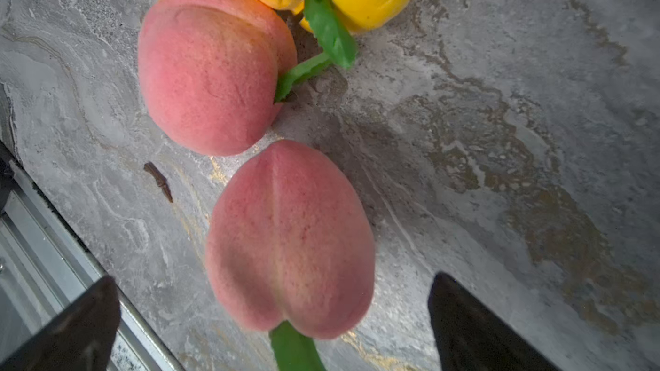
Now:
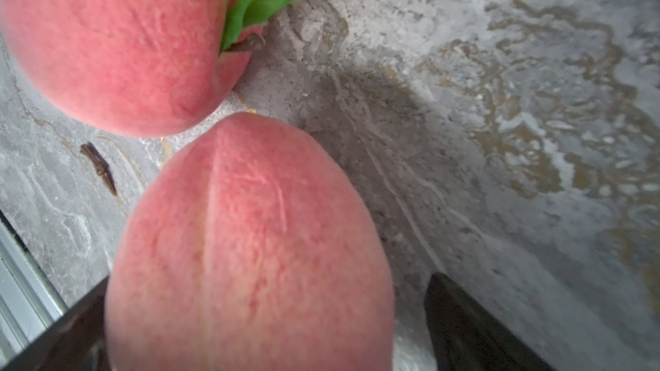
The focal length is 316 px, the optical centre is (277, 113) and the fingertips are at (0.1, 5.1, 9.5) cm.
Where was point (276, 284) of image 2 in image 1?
[315, 228]
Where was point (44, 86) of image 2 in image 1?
[173, 125]
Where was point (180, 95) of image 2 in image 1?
[252, 130]
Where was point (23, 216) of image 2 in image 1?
[86, 222]
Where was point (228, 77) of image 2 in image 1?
[271, 117]
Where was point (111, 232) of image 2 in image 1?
[166, 231]
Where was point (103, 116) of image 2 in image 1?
[205, 142]
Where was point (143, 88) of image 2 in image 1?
[234, 126]
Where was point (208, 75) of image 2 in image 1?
[267, 118]
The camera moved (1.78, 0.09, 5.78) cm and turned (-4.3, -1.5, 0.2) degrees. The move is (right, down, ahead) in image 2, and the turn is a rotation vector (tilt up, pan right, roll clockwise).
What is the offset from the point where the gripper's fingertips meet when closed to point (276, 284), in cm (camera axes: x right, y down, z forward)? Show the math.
In image 1: (315, 228)
Lens distortion: small
Without the rotation = (315, 228) rotated by (4.3, 1.5, -0.2) degrees = (323, 202)
Disparity in y = 202 - 284 = -82 px
Pixels from centre = 202 - 113 = 89 px
Depth = (focal length * move down - pixels from centre * move ahead) / disparity = (316 * 0.09 - 89 * 5.78) / (-82) = (28.44 - 514.42) / (-82) = -485.98 / (-82) = 5.9 cm
Right of the camera ~ 0.0 cm
Down from the camera ~ 3.0 cm
Offset = (right, down, depth) - fingertips = (0.0, 3.0, 5.9) - (0.1, 5.1, 9.5) = (-0.1, -2.1, -3.6) cm
Between the fingers? no
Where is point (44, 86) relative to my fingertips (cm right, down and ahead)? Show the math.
In image 1: (173, 125)
Lens distortion: small
Without the rotation = (173, 125) rotated by (4.3, 1.5, -0.2) degrees = (182, 102)
Disparity in x = 182 - 44 = 138 px
Pixels from centre = 182 - 277 = -95 px
Depth = (focal length * move right - pixels from centre * move ahead) / disparity = (316 * 1.78 - (-95) * 5.78) / 138 = (562.48 - (-549.1)) / 138 = 1111.58 / 138 = 8.1 cm
Right of the camera = (x - centre x) * depth / focal length = (44 - 277) * 8.1 / 316 = -6.0 cm
Down from the camera = (y - centre y) * depth / focal length = (86 - 113) * 8.1 / 316 = -0.7 cm
Offset = (right, down, depth) - fingertips = (-6.0, -0.7, 8.1) - (0.1, 5.1, 9.5) = (-6.1, -5.8, -1.4) cm
Between the fingers? no
